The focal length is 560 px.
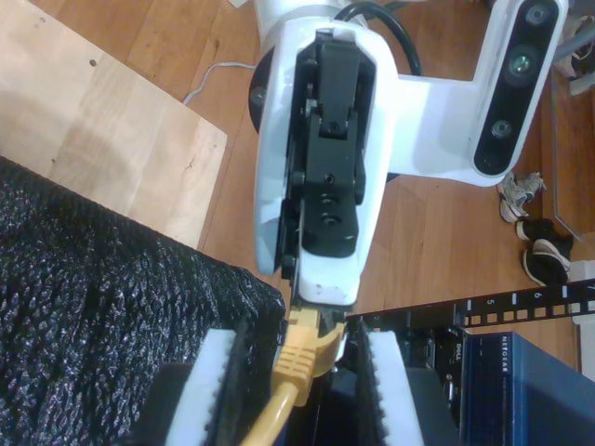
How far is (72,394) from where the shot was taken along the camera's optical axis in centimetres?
43.9

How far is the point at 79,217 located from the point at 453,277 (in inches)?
86.51

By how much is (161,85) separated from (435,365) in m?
1.37

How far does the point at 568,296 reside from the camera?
49.1 centimetres

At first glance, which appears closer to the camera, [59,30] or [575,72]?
[59,30]

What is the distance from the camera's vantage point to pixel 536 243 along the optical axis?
3.09 m

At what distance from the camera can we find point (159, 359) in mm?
496

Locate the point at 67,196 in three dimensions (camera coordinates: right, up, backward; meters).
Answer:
(-0.194, 0.020, -0.466)

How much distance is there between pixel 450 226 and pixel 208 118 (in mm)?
1292

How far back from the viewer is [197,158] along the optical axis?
696mm

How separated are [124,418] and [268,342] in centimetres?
16.6

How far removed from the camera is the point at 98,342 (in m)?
0.46

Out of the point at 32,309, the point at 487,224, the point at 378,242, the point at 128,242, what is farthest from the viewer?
the point at 487,224

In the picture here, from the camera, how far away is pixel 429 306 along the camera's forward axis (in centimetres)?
56.6

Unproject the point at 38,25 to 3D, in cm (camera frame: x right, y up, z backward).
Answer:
(-27.7, 20.4, -59.4)

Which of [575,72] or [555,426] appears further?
[575,72]

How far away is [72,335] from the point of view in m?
0.45

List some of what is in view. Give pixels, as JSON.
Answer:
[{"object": "yellow boot", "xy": [299, 357]}]
